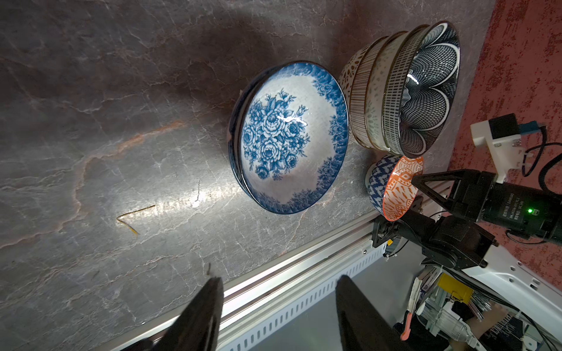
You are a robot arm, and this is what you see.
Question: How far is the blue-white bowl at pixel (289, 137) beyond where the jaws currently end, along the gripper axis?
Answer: I'd say 14.3 centimetres.

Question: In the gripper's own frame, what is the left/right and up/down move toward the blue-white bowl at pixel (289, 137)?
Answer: It's 1.1 centimetres right and 2.6 centimetres up.

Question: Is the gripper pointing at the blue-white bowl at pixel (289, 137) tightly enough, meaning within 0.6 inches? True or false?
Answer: false

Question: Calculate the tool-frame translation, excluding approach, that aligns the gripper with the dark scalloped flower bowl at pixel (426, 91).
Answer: Move 17.2 centimetres right and 6.5 centimetres up.

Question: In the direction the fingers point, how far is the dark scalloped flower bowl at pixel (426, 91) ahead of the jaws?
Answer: It's 18.3 centimetres.

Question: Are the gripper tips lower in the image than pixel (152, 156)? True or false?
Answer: True.

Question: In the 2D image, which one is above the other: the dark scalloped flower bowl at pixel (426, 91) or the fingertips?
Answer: The dark scalloped flower bowl at pixel (426, 91) appears above the fingertips in the 2D image.

